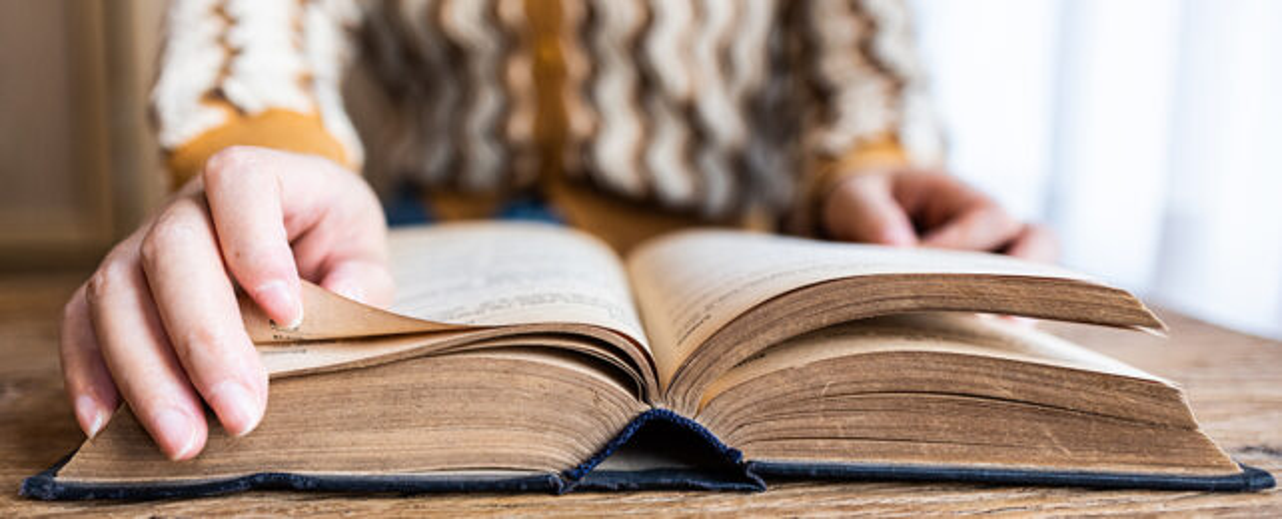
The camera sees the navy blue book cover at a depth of 31.0 cm.
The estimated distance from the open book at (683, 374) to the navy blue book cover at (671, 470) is 2.6 cm.
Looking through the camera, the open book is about 31.1 cm away.
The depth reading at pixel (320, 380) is 30.5 cm.
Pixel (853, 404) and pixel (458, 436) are 10.8 cm apart.
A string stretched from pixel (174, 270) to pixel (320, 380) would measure 4.6 cm.
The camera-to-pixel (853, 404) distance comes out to 31.6 cm.
